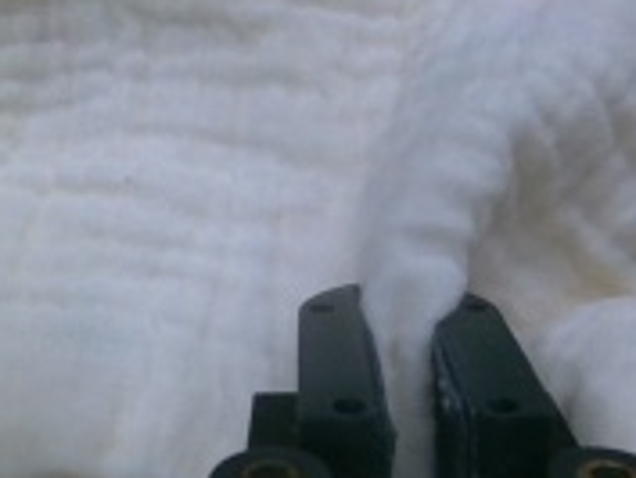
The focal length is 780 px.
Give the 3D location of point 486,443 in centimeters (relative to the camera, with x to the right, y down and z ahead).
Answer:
(1.6, 1.9, 7.1)

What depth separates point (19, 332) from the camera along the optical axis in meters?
0.100

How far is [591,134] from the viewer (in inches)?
3.98

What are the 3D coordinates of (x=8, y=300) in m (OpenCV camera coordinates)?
(-0.041, 0.008, 0.104)

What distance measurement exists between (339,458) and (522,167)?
4.7 cm

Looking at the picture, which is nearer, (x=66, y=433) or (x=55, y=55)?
(x=66, y=433)

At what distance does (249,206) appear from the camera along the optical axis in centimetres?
11.1

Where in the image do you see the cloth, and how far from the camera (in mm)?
[282,235], 107 mm

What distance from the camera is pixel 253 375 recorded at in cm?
9.5

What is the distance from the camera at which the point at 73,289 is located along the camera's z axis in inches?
4.07

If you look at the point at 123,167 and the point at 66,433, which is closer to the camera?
the point at 66,433

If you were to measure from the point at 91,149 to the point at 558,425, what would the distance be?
83 millimetres

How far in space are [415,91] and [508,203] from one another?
2.4 cm

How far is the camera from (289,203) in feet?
0.363

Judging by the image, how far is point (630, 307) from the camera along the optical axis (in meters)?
0.093

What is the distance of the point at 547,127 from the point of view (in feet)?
0.330

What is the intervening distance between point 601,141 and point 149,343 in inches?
2.49

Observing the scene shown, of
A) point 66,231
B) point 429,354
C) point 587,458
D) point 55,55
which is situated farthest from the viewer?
point 55,55
